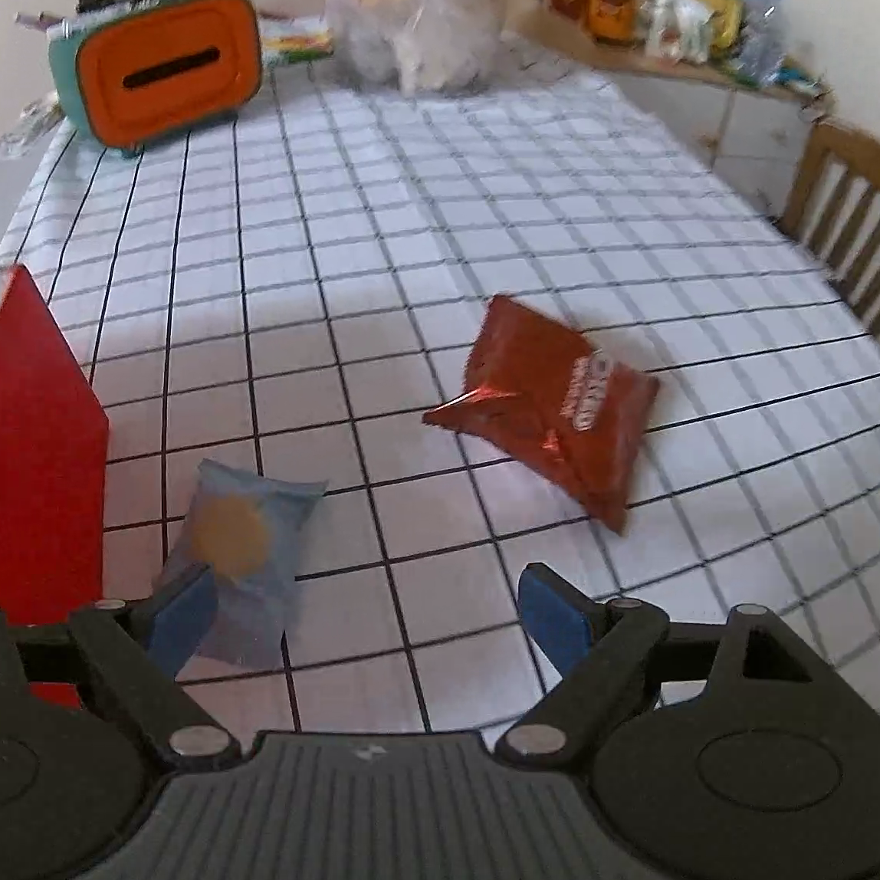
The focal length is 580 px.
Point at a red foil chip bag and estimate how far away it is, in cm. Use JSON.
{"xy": [552, 406], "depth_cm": 23.8}
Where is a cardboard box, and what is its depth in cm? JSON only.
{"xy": [31, 454], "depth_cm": 18.9}
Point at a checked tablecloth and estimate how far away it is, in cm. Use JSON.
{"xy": [528, 185], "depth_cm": 43.0}
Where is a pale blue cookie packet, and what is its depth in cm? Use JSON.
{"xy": [241, 545], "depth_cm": 22.6}
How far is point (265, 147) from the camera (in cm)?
48.0
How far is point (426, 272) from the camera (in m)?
0.357
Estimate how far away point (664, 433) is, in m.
0.276
